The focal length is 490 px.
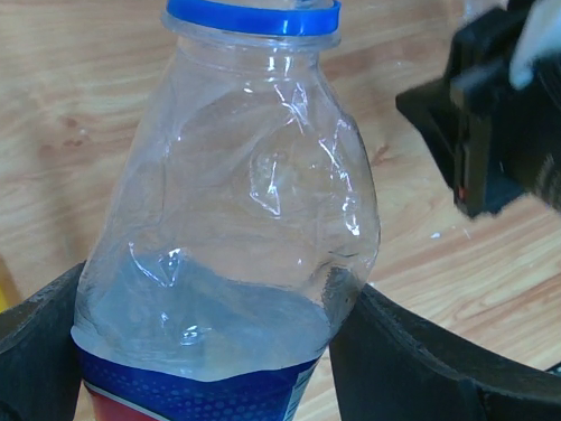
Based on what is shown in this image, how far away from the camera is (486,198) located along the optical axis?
0.795 ft

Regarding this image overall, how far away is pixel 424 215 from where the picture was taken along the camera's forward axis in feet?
1.14

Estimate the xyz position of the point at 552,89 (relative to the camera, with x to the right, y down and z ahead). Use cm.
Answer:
(10.1, -4.6, 19.6)

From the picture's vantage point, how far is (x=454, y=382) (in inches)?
2.96

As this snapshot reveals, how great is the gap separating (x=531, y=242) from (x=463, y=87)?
235 millimetres

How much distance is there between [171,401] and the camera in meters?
0.10

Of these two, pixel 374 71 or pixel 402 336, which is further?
pixel 374 71

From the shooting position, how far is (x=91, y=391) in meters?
0.11

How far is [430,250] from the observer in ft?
1.16

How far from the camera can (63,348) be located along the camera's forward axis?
0.10m

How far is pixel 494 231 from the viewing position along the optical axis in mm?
373

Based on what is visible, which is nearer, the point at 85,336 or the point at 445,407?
the point at 445,407

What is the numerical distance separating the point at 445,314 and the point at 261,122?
307 millimetres

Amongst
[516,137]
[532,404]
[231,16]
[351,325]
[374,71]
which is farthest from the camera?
[374,71]

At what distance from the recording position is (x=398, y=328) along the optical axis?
99 mm

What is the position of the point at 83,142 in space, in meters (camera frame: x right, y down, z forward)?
(-0.109, -0.038, 0.256)

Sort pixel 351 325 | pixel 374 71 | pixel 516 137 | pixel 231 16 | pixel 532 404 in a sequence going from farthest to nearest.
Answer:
pixel 374 71 → pixel 516 137 → pixel 351 325 → pixel 231 16 → pixel 532 404

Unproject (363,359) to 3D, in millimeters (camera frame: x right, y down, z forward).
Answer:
(19, 35, 115)

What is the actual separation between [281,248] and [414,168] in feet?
0.86

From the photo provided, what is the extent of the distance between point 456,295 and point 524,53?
0.687 ft

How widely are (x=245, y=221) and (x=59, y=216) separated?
0.20 m

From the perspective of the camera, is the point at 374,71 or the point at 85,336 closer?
the point at 85,336
